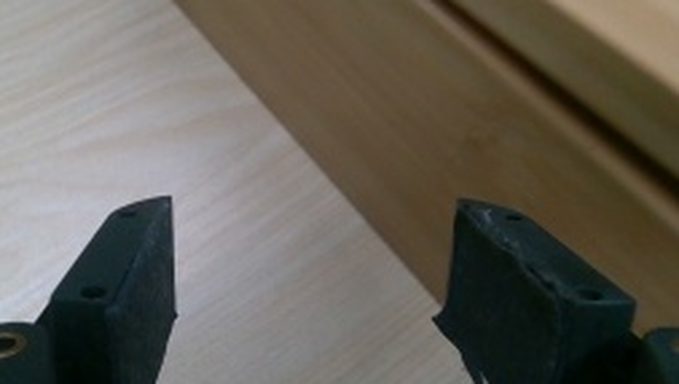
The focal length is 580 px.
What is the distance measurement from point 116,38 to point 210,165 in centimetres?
6.5

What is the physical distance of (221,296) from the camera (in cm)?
15.4

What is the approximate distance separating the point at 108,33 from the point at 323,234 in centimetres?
10.8

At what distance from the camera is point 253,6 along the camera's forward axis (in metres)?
0.170

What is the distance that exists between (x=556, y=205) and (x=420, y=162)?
3.7cm

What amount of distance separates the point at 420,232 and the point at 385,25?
0.054m

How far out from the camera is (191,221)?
0.540 feet

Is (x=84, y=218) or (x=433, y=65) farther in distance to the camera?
(x=84, y=218)

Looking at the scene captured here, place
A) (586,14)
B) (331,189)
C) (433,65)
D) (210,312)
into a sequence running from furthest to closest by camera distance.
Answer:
(331,189)
(210,312)
(433,65)
(586,14)

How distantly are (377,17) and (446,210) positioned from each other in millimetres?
48

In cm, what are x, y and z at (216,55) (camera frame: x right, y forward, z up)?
(-4.4, 20.3, 4.8)

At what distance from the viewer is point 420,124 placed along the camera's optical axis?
0.136 meters

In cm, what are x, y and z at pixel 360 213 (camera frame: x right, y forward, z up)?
(0.6, 17.6, -0.6)

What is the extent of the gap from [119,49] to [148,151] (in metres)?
0.046

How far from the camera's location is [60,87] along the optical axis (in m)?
0.184

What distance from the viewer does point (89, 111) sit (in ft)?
0.592

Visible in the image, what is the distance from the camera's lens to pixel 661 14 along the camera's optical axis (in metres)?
0.099

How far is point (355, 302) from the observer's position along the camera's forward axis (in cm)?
16.0

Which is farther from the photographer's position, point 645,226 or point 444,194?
point 444,194

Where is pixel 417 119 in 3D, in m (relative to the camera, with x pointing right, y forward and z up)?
(0.017, 0.136, 0.016)

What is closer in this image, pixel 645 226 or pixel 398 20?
pixel 645 226

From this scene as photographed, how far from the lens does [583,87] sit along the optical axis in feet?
0.327

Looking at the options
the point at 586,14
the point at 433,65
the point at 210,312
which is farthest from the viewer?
the point at 210,312
